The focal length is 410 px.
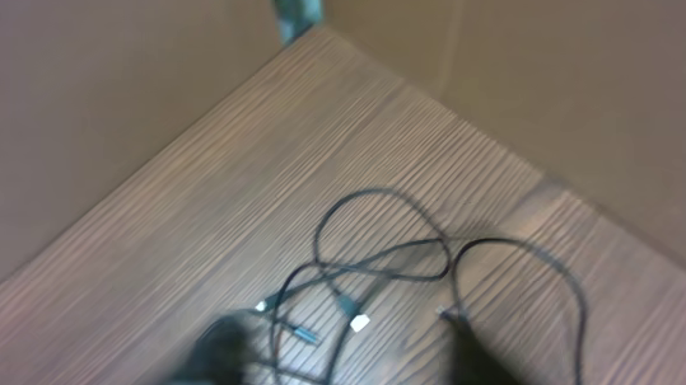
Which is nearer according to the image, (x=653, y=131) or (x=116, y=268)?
(x=653, y=131)

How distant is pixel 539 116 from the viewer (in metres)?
0.416

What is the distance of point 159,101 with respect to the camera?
0.481m

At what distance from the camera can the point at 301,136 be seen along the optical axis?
52.7cm

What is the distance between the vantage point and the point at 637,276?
0.420 meters

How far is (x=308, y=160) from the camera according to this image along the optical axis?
512 millimetres

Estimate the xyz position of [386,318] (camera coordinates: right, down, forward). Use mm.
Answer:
(45, 130, 430)

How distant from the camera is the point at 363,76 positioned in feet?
1.818

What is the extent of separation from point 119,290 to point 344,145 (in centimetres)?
30.8

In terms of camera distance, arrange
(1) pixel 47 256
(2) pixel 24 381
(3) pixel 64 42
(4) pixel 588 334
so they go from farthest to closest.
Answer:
1. (1) pixel 47 256
2. (2) pixel 24 381
3. (4) pixel 588 334
4. (3) pixel 64 42

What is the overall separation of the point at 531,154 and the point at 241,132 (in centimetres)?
35.7

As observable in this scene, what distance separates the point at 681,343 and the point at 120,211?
2.044 ft

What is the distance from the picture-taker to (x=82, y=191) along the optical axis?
1.582 feet

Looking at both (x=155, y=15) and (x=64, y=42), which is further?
(x=155, y=15)

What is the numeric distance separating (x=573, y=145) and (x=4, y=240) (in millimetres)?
604

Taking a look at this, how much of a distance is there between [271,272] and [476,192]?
9.83 inches

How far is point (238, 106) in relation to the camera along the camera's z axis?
554mm

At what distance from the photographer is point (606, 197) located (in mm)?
430

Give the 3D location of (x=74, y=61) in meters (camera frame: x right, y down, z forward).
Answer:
(-0.249, -0.122, 0.383)

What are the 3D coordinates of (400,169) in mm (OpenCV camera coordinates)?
(69, -28, 495)

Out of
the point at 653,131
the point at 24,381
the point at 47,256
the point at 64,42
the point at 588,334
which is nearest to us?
the point at 653,131

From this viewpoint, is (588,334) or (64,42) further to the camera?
(588,334)

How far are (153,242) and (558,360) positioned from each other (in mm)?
453
